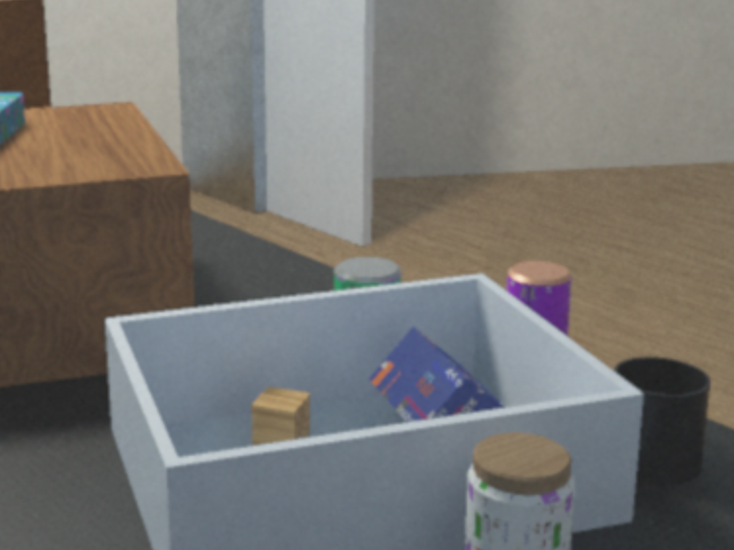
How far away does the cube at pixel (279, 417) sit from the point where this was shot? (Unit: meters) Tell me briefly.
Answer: It's roughly 1.1 m from the lens.
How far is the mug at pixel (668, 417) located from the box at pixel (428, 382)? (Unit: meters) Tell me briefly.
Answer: approx 0.2 m
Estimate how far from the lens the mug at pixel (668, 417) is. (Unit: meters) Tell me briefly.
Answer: Roughly 1.1 m.
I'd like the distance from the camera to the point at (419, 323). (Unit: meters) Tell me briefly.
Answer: The depth is 1.2 m.
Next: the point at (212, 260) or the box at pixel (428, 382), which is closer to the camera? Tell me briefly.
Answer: The box at pixel (428, 382), by the look of it.
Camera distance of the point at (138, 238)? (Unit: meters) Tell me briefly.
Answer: About 1.3 m.
